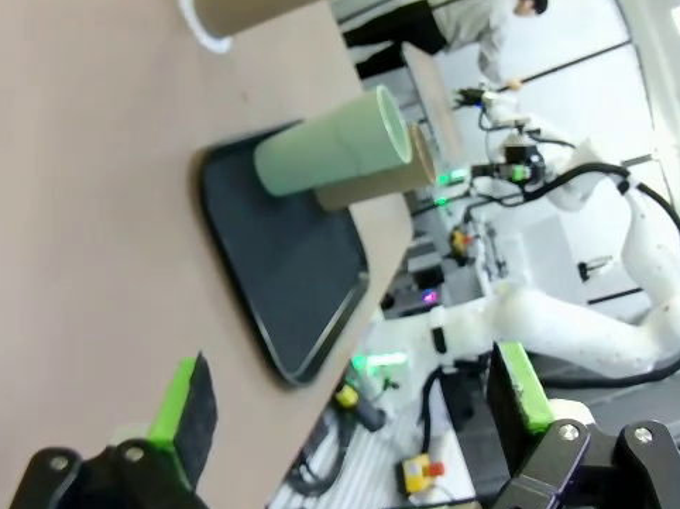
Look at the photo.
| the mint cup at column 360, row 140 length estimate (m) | 0.176 |
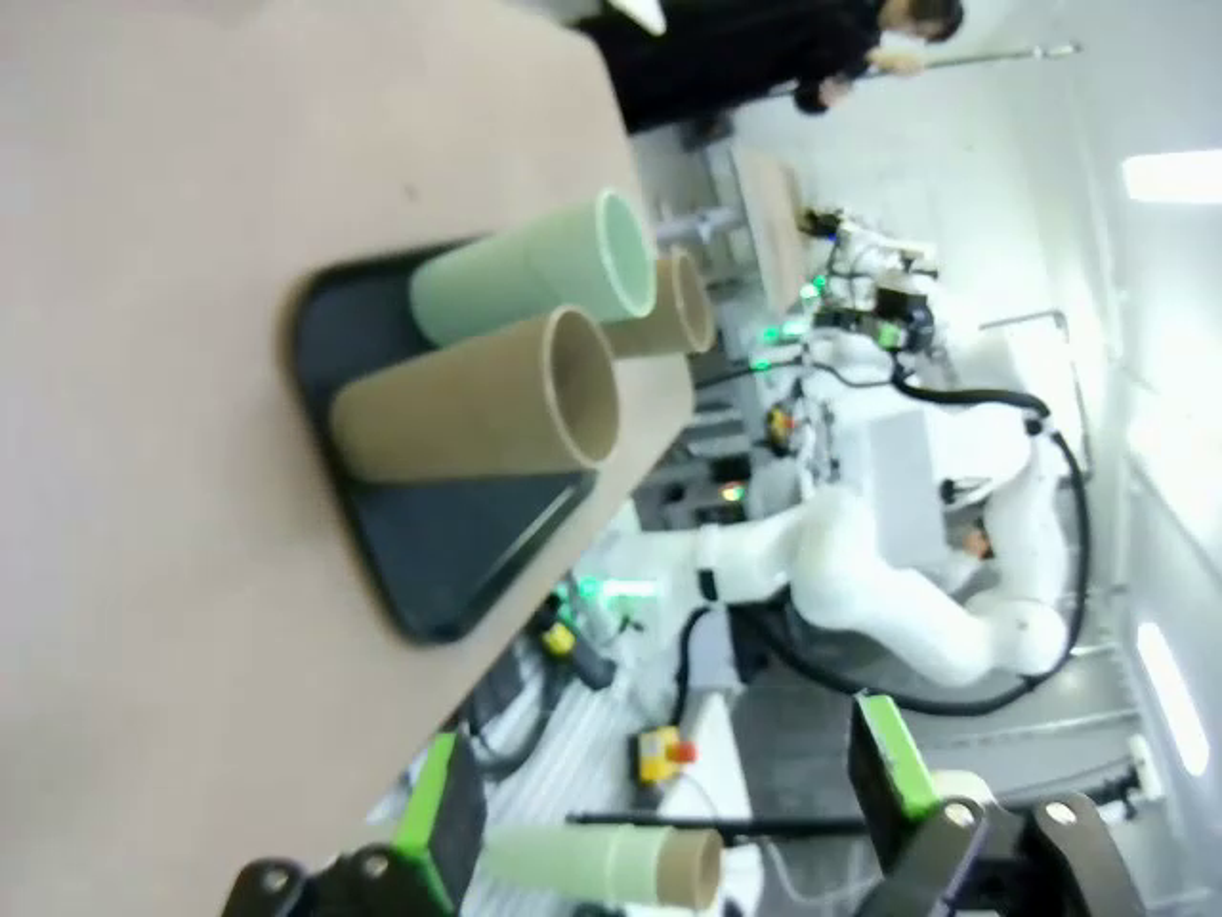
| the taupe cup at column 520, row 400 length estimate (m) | 0.167 |
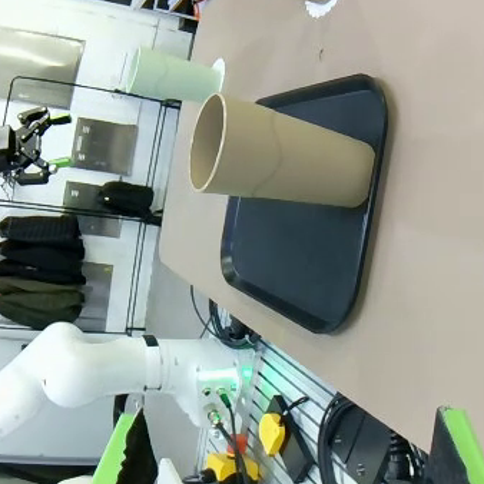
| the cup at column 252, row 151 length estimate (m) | 0.167 |
